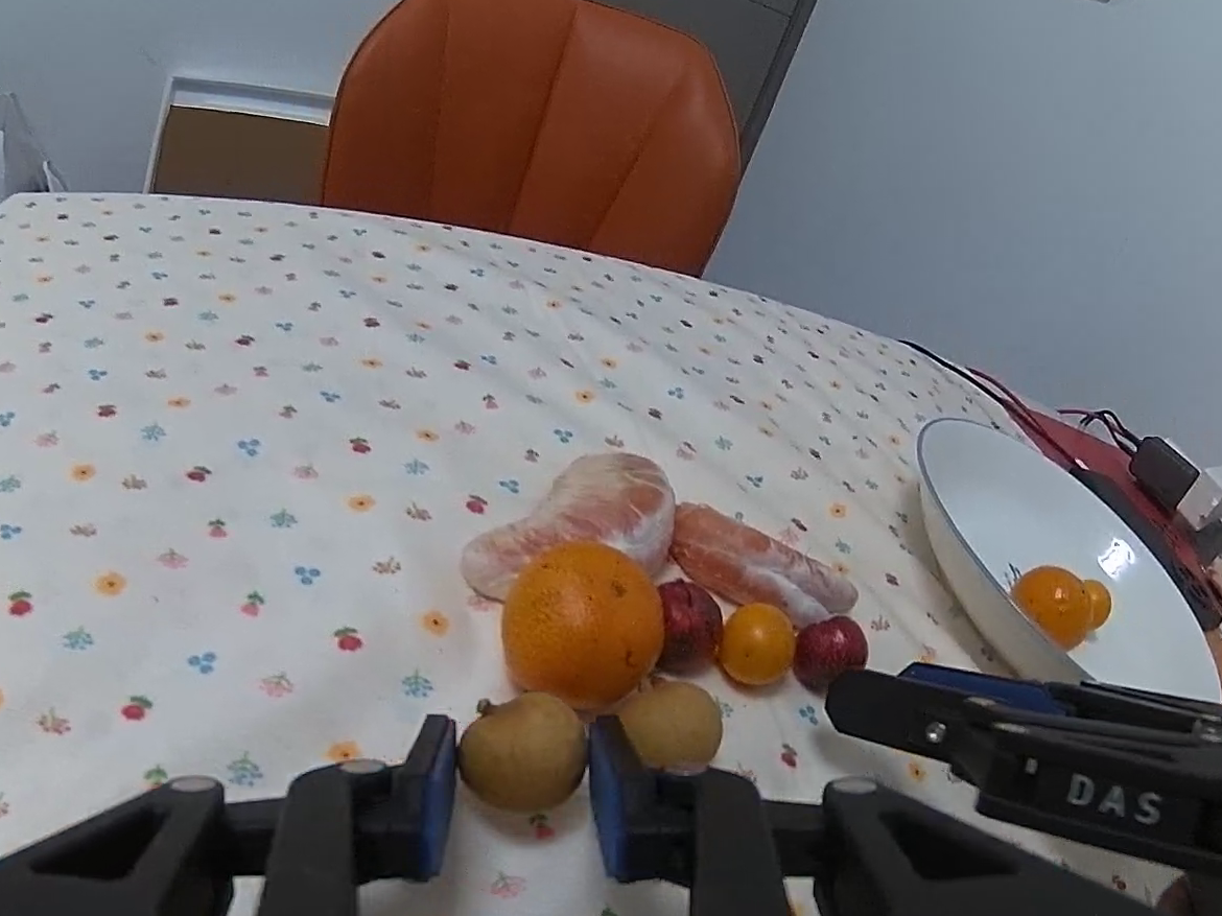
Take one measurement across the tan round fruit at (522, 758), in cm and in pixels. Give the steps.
True size ≈ 2.4 cm
Edge pixels: (522, 696), (522, 814)
Apparent size = 814 − 696 = 118 px
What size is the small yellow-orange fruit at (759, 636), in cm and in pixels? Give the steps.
True size ≈ 2.6 cm
Edge pixels: (746, 687), (768, 605)
Apparent size = √((768 − 746)² + (687 − 605)²) = 85 px
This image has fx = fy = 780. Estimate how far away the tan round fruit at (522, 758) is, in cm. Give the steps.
Distance from the camera = focal length × true size / apparent size = 780 × 2.4 / 118 = 15.9 cm
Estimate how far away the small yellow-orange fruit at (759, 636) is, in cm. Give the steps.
Distance from the camera = focal length × true size / apparent size = 780 × 2.6 / 85 = 23.9 cm
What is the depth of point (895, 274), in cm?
128.8
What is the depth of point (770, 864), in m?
0.078
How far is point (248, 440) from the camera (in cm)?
24.3
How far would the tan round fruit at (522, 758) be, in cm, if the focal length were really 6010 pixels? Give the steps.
Distance from the camera = focal length × true size / apparent size = 6010 × 2.4 / 118 = 122.2 cm
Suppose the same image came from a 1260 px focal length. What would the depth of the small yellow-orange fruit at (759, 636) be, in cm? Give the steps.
Distance from the camera = focal length × true size / apparent size = 1260 × 2.6 / 85 = 38.5 cm
